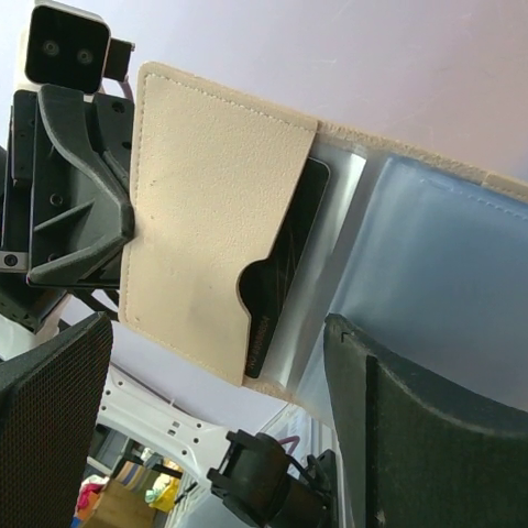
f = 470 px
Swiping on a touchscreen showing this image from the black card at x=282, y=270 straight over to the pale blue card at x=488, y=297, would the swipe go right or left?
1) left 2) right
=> 2
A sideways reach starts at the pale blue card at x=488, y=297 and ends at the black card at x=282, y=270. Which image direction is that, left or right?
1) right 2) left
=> 2
